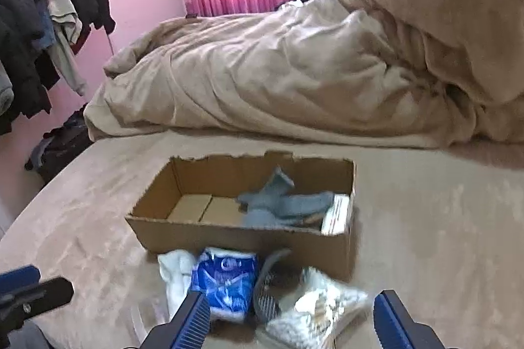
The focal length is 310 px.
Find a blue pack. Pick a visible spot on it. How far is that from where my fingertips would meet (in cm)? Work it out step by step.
Where the fingertips would meet: pixel (294, 298), depth: about 12.9 cm
Blue pack: pixel (225, 275), depth: about 27.9 cm
Ahead = object depth - fingertip depth = 27.9 - 12.9 = 15.0 cm
Right of the fingertips: about -6.3 cm
Down from the fingertips: about 2.1 cm
Straight-line distance = sqrt(ahead^2 + right^2 + down^2) = sqrt(15.0^2 + (-6.3)^2 + 2.1^2) = 16.4 cm
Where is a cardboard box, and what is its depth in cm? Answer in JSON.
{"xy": [189, 208], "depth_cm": 41.7}
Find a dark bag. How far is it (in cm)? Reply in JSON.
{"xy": [65, 142], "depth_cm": 125.4}
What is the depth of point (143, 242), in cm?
35.3
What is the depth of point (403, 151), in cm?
48.7
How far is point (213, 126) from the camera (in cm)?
61.3
